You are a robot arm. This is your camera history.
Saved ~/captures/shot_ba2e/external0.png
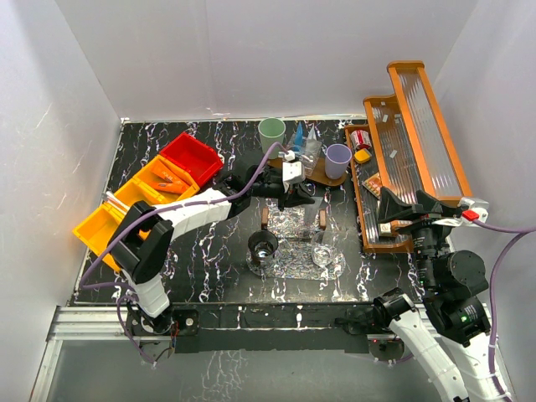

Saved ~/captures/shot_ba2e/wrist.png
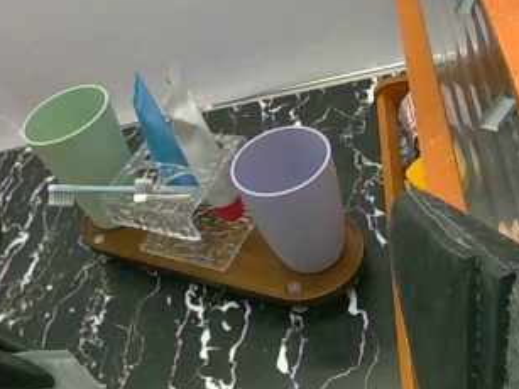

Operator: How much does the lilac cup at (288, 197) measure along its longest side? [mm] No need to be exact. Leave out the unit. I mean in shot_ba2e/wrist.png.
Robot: 120
